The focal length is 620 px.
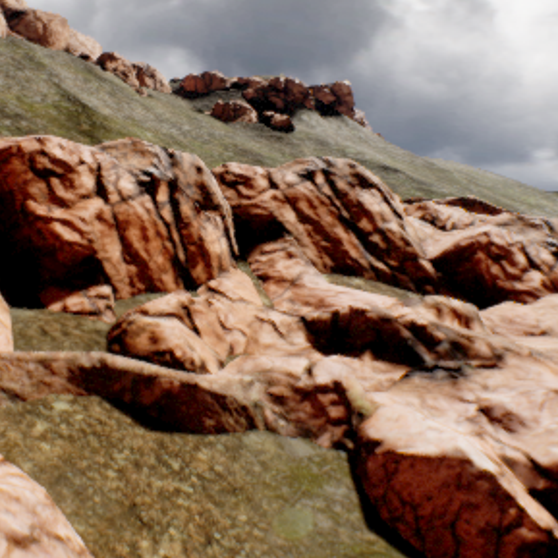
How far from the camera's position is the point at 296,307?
32576 millimetres

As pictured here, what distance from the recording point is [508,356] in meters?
28.8

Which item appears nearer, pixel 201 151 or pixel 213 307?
pixel 213 307

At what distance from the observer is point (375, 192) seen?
1807 inches

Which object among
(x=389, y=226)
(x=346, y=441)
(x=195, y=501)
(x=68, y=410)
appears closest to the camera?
(x=195, y=501)

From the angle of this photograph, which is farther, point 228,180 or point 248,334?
point 228,180

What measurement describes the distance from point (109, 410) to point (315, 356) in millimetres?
9806

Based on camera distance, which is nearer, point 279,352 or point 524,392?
point 524,392

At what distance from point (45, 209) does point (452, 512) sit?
19.4 m

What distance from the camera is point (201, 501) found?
60.4 feet

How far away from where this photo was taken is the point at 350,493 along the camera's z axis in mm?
20689

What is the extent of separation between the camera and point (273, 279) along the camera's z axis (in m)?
36.0

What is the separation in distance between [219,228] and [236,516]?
19056mm

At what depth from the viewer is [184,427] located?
21122 mm

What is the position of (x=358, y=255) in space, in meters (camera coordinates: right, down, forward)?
(4.95, -1.83, 41.82)

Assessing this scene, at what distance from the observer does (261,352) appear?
90.8ft

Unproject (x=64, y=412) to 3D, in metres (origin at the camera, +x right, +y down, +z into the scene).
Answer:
(-6.91, 4.12, 20.06)

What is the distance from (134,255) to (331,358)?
10.3 metres

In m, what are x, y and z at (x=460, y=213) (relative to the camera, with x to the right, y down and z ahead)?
(16.44, -6.58, 59.81)

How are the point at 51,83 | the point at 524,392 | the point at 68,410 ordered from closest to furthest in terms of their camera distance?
the point at 68,410, the point at 524,392, the point at 51,83

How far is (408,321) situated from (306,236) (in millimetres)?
13015

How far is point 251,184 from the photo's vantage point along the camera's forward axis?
43.2 m

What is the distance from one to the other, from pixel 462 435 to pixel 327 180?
25090 mm
